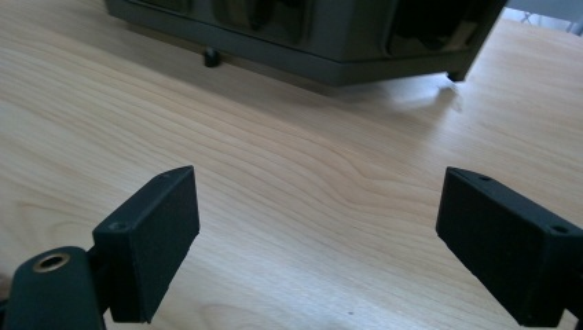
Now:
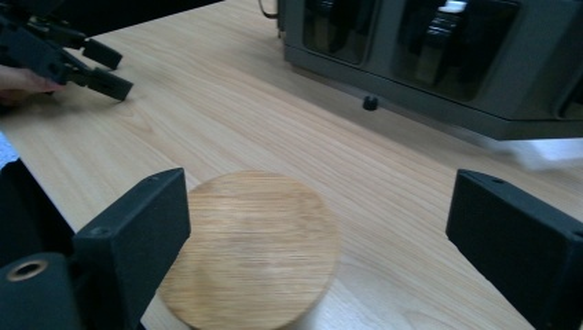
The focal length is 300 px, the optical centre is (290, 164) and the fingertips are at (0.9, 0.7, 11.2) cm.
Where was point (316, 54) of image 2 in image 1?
[139, 3]
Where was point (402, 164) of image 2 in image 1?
[237, 126]
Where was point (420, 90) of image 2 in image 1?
[250, 36]
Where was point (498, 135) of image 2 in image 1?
[335, 81]
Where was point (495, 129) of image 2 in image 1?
[331, 75]
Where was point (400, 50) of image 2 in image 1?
out of view
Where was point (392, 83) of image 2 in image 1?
[222, 31]
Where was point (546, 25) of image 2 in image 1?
out of view
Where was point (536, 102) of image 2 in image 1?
[363, 39]
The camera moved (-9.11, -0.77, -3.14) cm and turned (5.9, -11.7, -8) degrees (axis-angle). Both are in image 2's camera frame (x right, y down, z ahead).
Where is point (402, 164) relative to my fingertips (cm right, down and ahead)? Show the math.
Same point in image 1: (237, 126)
Lens distortion: small
Without the rotation = (237, 126) rotated by (-5.9, 11.7, 8) degrees = (302, 155)
Parallax in x = 302 - 402 = -100 px
Pixels from centre = 302 - 290 = 12 px
Depth = (focal length × move right - pixels from centre × move ahead) / parallax = (300 × (-9.11) - 12 × (-3.14)) / (-100) = (-2733 - (-37.68)) / (-100) = -2695.32 / (-100) = 27.0 cm
Right of the camera = (x - centre x) × depth / focal length = (402 - 290) × 27.0 / 300 = 10.1 cm
Down from the camera = (y - centre y) × depth / focal length = (164 - 164) × 27.0 / 300 = 0.0 cm
Offset = (right, down, depth) - fingertips = (10.1, 0.0, 27.0) - (0.9, 0.7, 11.2) = (9.2, -0.7, 15.8) cm
Between the fingers? no
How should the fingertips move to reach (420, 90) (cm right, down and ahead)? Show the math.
Same point in image 1: (250, 36)
Lens distortion: small
Without the rotation = (250, 36) rotated by (-5.9, 11.7, 8) degrees = (327, 71)
Parallax in x = 327 - 420 = -93 px
Pixels from centre = 327 - 290 = 37 px
Depth = (focal length × move right - pixels from centre × move ahead) / parallax = (300 × (-9.11) - 37 × (-3.14)) / (-93) = (-2733 - (-116.18)) / (-93) = -2616.82 / (-93) = 28.1 cm
Right of the camera = (x - centre x) × depth / focal length = (420 - 290) × 28.1 / 300 = 12.2 cm
Down from the camera = (y - centre y) × depth / focal length = (90 - 164) × 28.1 / 300 = -6.9 cm
Offset = (right, down, depth) - fingertips = (12.2, -6.9, 28.1) - (0.9, 0.7, 11.2) = (11.3, -7.6, 16.9) cm
Between the fingers? no
